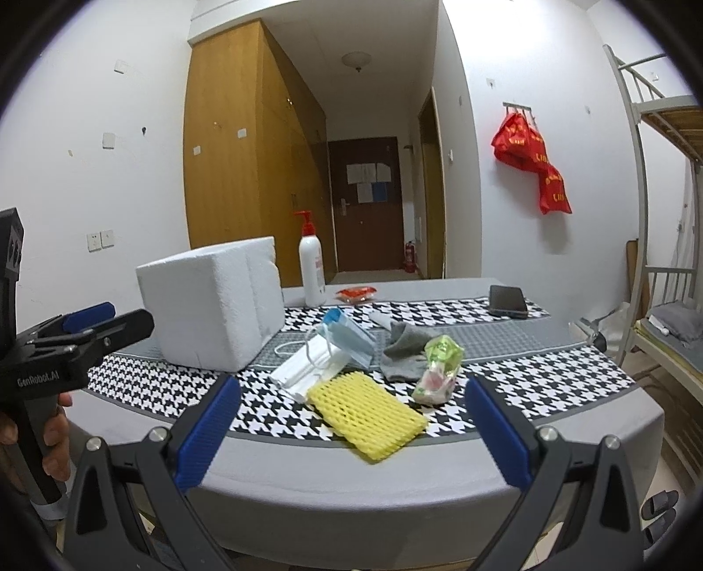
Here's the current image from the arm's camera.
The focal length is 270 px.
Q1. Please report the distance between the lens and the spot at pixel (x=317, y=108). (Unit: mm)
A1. The depth is 2910 millimeters.

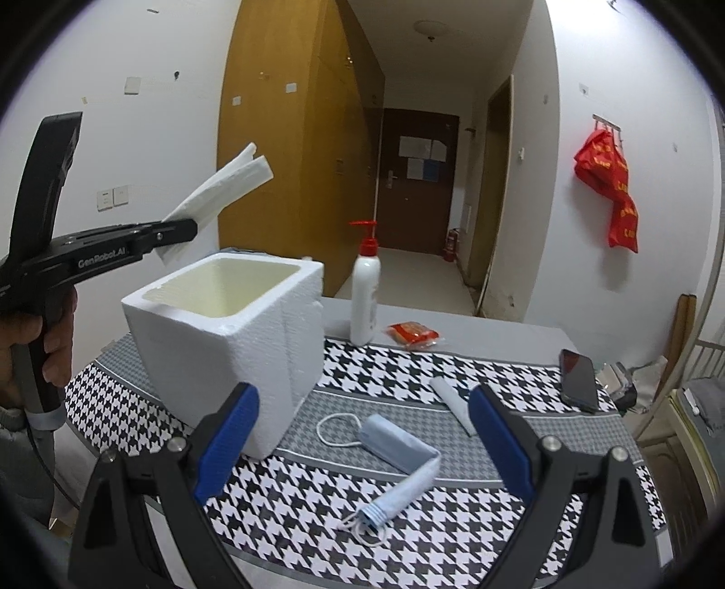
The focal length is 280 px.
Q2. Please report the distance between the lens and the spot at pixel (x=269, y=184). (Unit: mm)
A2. The depth is 1385 millimeters.

